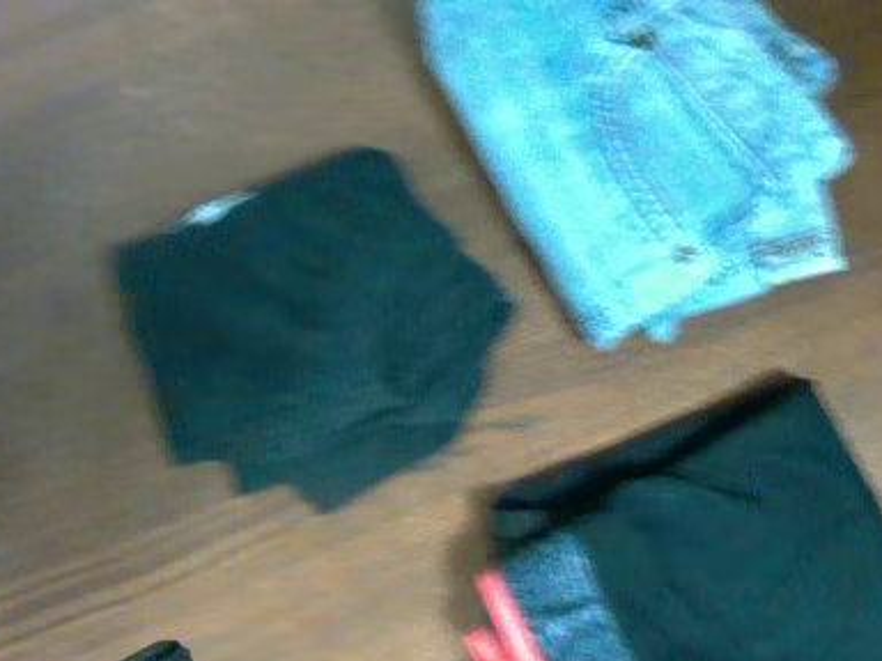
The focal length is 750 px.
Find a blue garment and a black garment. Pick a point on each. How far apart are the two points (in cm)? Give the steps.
Blue garment: pixel (664, 150), depth ~ 35.4 cm
Black garment: pixel (318, 313), depth ~ 34.4 cm
Offset in the image plane ~ 18.0 cm
Depth offset = 35.4 - 34.4 = 1.0 cm
Distance = sqrt(offset in the image plane**2 + depth offset**2) = sqrt(18.0**2 + 1.0**2) = 18.0 cm
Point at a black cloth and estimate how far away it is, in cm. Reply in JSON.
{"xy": [761, 586], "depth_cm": 33.5}
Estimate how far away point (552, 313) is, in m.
0.38
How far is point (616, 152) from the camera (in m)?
0.35
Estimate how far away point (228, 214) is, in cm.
35.6
